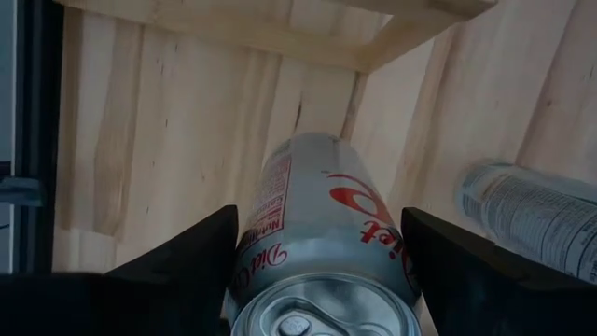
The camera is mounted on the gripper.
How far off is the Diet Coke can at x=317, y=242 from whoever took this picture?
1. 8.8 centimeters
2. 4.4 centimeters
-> 1
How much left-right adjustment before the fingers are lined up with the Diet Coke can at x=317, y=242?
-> Left: 0.5 centimeters
